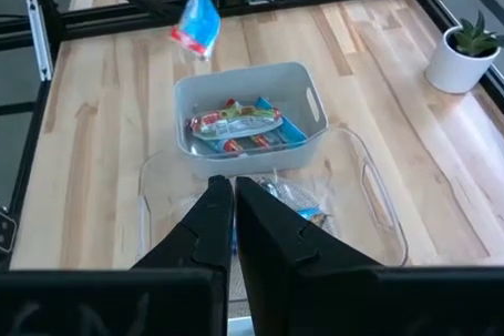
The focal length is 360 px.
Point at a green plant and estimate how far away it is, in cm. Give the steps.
Location: (476, 41)
Edge pixels: (461, 20), (483, 55)
Span in the image = sqrt((483 - 461)^2 + (55 - 20)^2) = 41 px
Actual span ≈ 6.4 cm
Distance from the camera = focal length * actual span / span in the image = 360 * 6.4 / 41 = 56.2 cm
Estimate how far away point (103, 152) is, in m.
0.566
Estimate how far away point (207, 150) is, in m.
0.540
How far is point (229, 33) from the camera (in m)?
0.705
